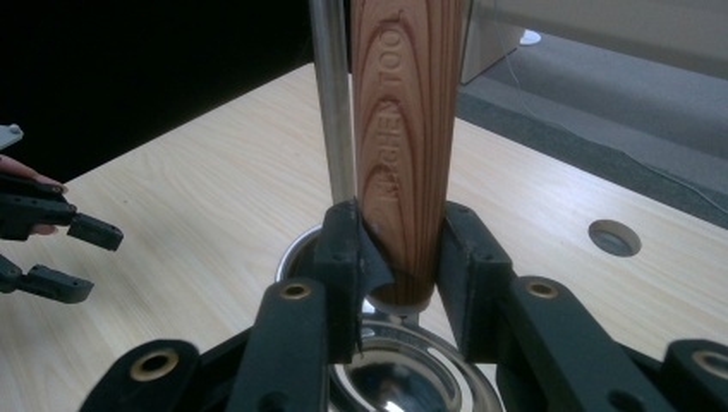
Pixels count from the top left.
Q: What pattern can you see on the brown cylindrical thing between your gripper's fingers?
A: Wood grain, with lettering on it
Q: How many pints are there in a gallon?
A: There are 8 pints in a gallon.
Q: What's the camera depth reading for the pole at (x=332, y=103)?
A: 227 millimetres
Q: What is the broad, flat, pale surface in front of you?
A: A table or desk
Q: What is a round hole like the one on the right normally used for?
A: It is normally used for passing cables through.
